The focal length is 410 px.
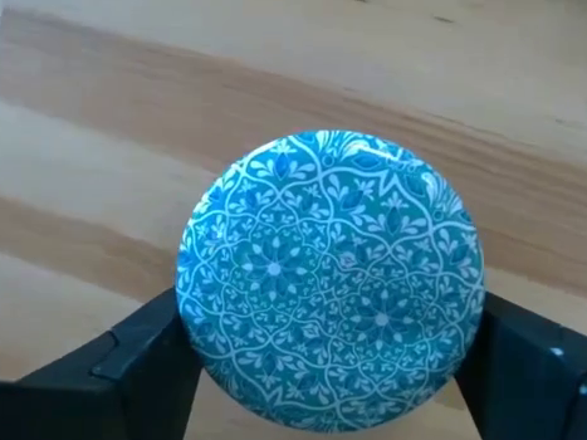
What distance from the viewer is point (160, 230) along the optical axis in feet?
0.40

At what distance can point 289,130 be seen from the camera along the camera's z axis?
0.388 ft

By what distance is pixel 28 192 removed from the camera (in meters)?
0.12

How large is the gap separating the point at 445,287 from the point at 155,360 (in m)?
0.05

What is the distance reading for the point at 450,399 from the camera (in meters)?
0.13

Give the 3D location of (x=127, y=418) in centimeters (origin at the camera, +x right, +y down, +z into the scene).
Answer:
(-2.5, 3.0, 6.0)

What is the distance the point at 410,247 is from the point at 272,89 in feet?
0.21

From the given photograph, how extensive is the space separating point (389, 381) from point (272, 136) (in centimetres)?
7.3

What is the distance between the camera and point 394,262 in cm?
7.6

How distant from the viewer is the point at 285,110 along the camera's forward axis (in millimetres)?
118

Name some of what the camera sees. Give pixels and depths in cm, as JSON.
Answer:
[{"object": "pale blue holder", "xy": [331, 283], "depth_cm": 7.6}]

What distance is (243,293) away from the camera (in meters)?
0.08

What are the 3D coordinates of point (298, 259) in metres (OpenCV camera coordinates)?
(0.001, 0.007, 0.076)

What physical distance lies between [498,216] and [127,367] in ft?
0.35

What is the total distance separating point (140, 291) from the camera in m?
0.12

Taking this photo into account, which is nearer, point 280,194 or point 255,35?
point 280,194

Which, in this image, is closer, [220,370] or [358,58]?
[220,370]
